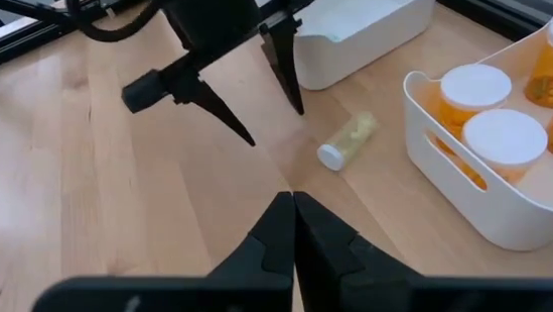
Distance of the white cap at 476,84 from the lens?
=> Roughly 240 millimetres.
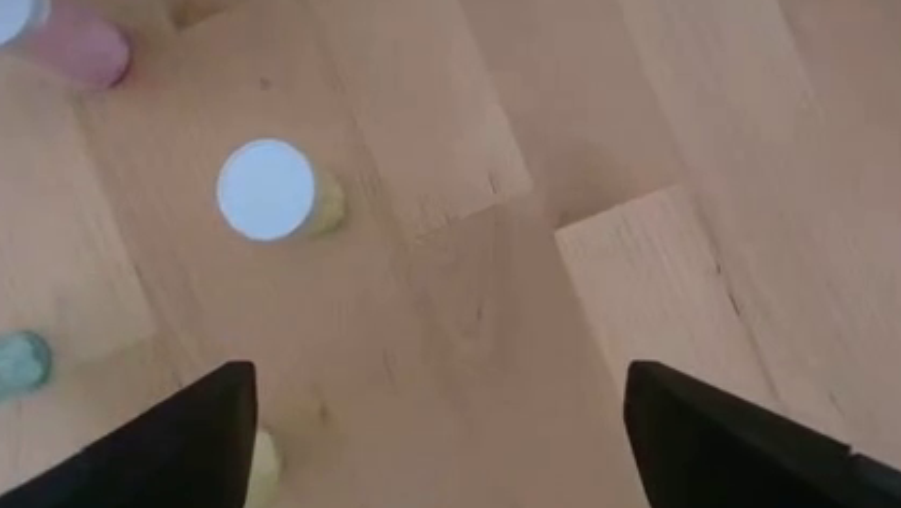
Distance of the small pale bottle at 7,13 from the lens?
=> Roughly 191 millimetres.
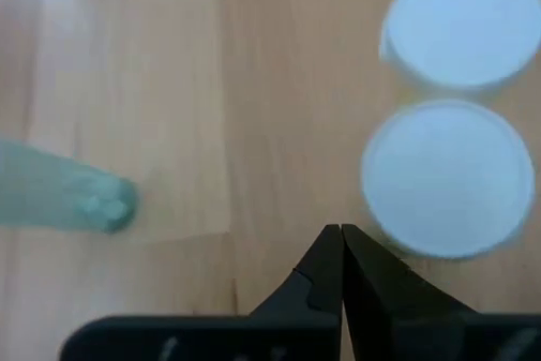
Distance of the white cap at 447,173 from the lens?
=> Roughly 56 millimetres.
